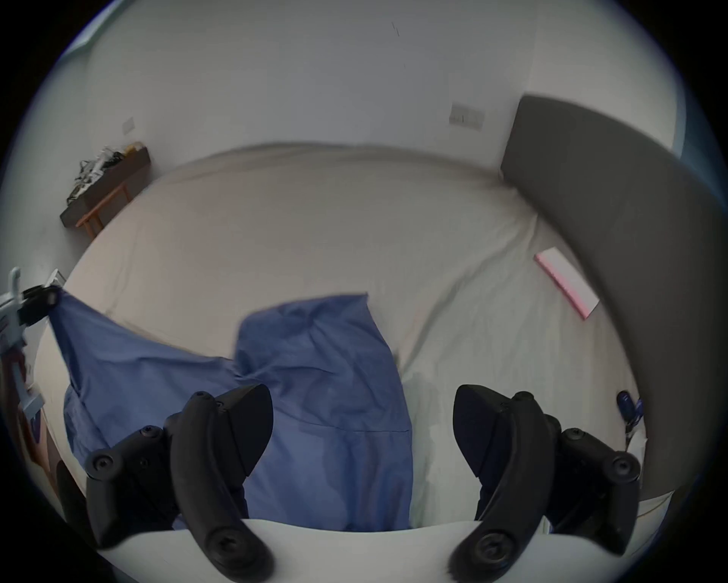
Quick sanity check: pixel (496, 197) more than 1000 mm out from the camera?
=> nope
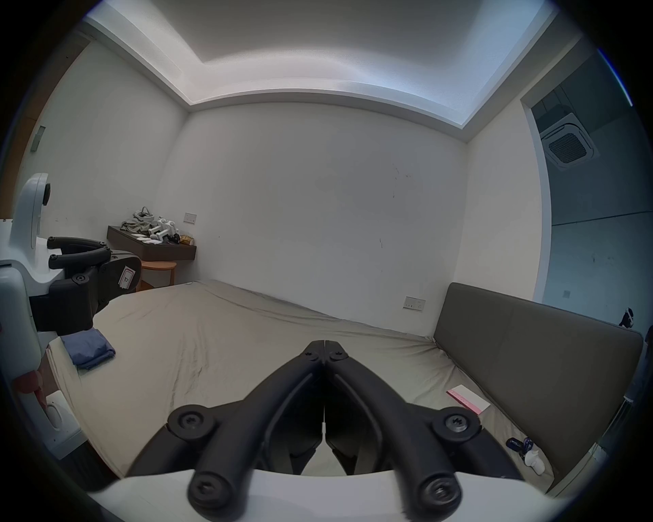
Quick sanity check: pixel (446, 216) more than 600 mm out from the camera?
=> yep
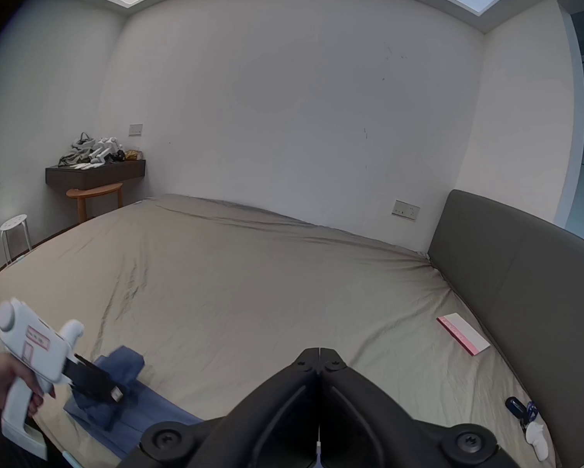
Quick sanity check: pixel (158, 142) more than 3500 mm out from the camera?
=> nope
